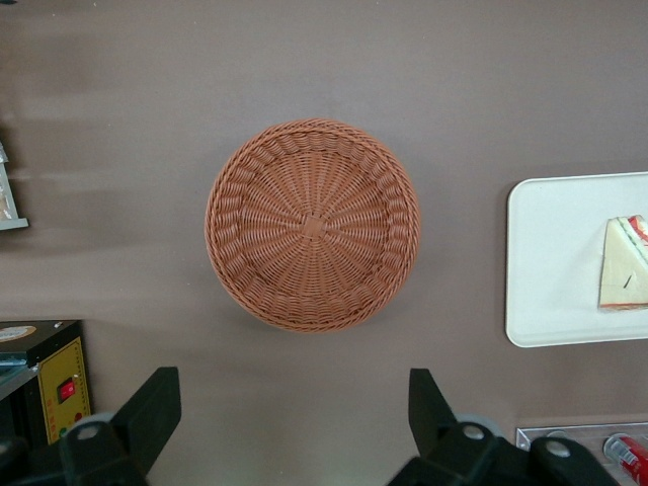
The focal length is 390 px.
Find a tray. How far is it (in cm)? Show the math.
Location: (552, 263)
Opposite edges: (577, 176), (577, 342)
Size in the image = 342 − 176 = 166 px
Actual size ≈ 26.5 cm
Depth = focal length × actual size ÷ size in the image = 390 × 26.5 ÷ 166 = 62.3 cm
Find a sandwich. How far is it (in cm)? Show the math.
Location: (625, 265)
Opposite edges: (623, 217), (623, 308)
Size in the image = 308 − 217 = 91 px
Actual size ≈ 14.5 cm
Depth = focal length × actual size ÷ size in the image = 390 × 14.5 ÷ 91 = 62.1 cm
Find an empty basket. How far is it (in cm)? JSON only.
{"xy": [312, 226], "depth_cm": 57.6}
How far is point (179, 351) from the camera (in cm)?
61.7
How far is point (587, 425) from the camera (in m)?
0.658
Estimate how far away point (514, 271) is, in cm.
60.9
